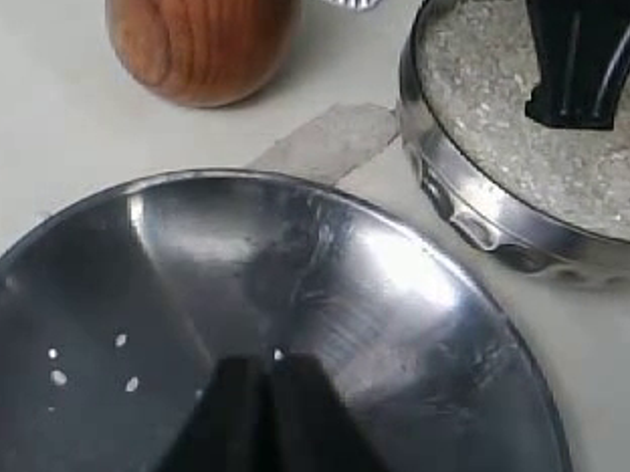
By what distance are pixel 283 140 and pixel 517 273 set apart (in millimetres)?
105

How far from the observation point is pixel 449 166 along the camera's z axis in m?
0.346

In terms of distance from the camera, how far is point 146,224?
0.347 metres

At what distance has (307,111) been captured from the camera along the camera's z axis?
1.351 ft

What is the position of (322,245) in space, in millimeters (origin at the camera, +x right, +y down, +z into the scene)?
(3, 3, 363)

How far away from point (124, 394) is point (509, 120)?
0.165 meters

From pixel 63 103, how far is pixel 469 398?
18.7 centimetres

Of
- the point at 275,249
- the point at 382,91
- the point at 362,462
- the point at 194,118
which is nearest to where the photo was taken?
the point at 362,462

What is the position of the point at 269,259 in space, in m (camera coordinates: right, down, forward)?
(-0.016, 0.008, 0.357)

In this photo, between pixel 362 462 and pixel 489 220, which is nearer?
pixel 362 462

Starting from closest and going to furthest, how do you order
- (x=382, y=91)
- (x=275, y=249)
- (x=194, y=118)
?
1. (x=275, y=249)
2. (x=194, y=118)
3. (x=382, y=91)

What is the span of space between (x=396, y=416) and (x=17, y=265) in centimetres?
13.5

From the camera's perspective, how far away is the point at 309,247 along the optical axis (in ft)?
1.187

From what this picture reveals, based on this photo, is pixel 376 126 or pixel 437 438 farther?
pixel 376 126

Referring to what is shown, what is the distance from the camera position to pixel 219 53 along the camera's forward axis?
357mm

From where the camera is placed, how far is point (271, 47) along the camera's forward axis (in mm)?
371

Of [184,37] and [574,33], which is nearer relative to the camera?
[574,33]

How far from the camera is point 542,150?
35.4cm

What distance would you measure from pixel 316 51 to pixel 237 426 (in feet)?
1.150

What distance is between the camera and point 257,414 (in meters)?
0.100

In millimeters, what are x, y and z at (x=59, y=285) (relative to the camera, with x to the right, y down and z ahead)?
(-85, 16, 327)

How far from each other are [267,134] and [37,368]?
13.8cm

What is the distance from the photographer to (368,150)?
0.407 metres
